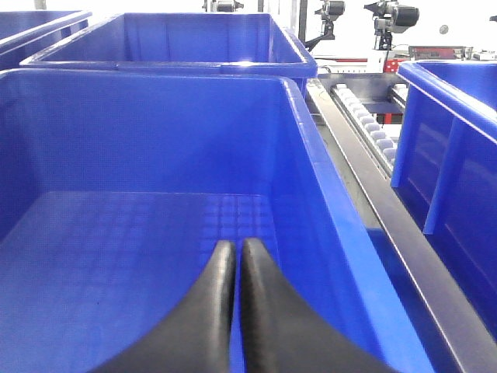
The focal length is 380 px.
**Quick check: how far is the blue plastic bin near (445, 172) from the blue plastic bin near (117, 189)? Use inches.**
Roughly 14.9in in a straight line.

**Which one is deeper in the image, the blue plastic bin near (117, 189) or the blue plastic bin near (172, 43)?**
The blue plastic bin near (172, 43) lies farther out.

